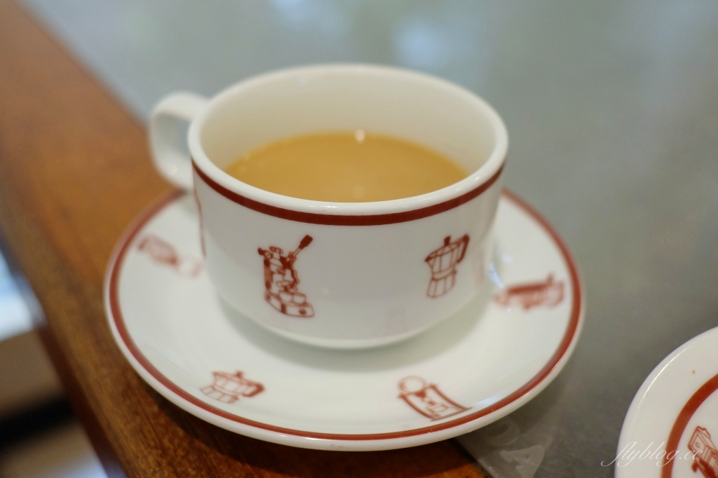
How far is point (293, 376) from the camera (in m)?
0.170
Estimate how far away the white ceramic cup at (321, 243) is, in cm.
16.9
